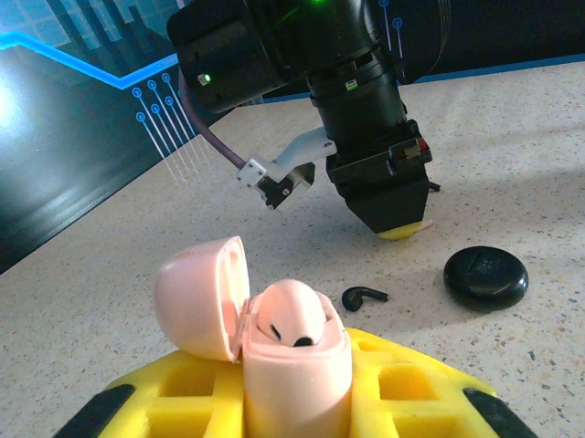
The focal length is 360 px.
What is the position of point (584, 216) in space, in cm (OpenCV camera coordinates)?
(21.6, -0.1, 26.0)

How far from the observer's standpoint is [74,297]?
1.251 ft

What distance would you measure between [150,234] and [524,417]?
408 mm

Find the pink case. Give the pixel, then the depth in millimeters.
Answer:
[297, 370], 56 millimeters

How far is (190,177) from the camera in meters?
0.561

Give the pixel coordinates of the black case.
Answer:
(485, 276)

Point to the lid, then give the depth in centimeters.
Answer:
(203, 297), 5.9 centimeters

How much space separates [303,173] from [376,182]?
0.057 metres

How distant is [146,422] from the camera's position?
0.180 feet

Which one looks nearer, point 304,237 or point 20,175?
point 304,237

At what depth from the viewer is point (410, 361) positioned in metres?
0.068

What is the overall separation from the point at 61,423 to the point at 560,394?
315 mm

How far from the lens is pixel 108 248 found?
45.2 centimetres

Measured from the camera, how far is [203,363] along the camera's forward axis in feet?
0.222

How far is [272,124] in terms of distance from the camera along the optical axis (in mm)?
652

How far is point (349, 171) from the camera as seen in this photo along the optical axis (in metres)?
0.230

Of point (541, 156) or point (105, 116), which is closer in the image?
point (541, 156)

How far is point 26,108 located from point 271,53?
1.523 feet

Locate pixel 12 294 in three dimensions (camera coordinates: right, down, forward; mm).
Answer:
(-343, 93, 431)

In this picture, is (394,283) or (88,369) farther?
(88,369)
